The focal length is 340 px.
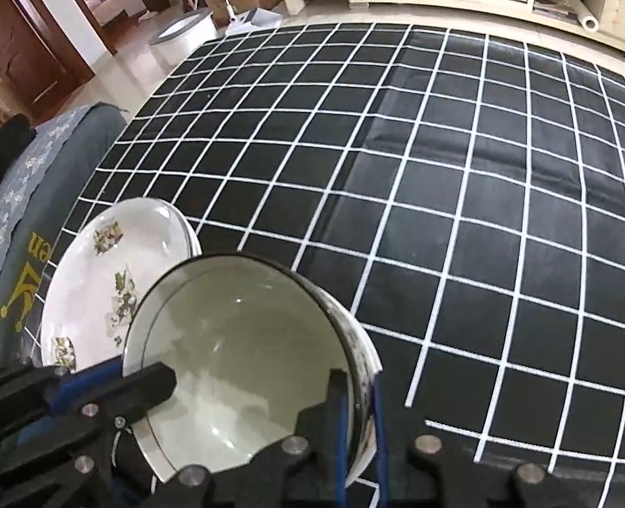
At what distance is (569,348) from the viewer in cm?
15.4

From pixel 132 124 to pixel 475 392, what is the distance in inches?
19.63

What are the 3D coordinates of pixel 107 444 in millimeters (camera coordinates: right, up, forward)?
(-74, -61, 86)

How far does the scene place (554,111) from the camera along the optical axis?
0.24 meters

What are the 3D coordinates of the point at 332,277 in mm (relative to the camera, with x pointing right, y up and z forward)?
(13, -15, 217)

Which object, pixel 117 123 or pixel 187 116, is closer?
pixel 187 116

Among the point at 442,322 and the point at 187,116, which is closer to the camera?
the point at 442,322

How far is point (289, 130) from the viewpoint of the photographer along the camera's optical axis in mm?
295

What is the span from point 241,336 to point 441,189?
17.1 cm

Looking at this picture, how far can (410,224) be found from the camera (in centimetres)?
22.0

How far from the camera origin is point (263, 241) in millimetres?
245

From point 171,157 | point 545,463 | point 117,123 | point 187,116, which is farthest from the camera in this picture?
point 117,123

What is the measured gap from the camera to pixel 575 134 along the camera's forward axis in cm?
22.1

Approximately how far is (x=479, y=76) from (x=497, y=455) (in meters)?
0.33

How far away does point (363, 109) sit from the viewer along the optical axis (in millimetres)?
285

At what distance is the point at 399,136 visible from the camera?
259 mm

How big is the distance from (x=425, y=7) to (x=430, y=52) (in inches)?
49.18

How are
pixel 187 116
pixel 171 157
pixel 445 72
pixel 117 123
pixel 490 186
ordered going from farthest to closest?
pixel 117 123
pixel 187 116
pixel 171 157
pixel 445 72
pixel 490 186

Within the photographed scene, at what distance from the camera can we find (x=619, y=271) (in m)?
0.16

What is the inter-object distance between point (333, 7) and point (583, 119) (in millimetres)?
1508

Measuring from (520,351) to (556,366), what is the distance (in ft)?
0.09

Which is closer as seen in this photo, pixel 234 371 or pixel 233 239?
pixel 234 371

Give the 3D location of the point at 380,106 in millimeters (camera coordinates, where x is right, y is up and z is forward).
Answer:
(58, 137, 282)
